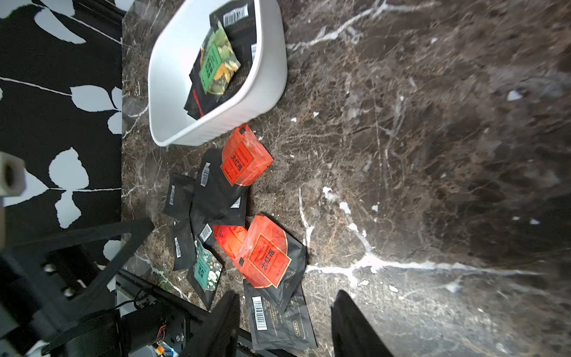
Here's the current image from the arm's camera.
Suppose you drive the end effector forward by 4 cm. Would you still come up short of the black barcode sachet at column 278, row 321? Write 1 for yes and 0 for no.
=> 1
